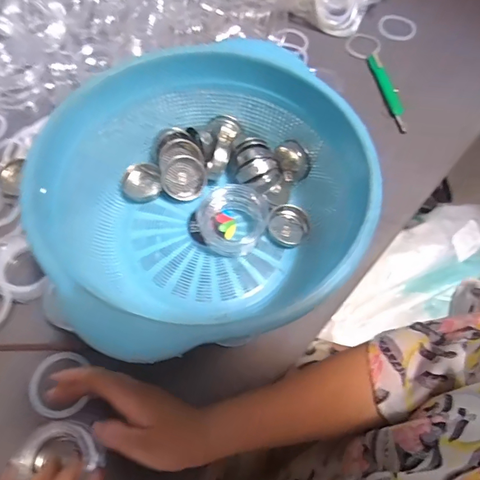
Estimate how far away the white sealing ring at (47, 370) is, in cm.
39.6
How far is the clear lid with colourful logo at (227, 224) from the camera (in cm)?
42.6
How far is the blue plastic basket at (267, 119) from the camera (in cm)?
40.7
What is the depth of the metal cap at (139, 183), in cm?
45.3
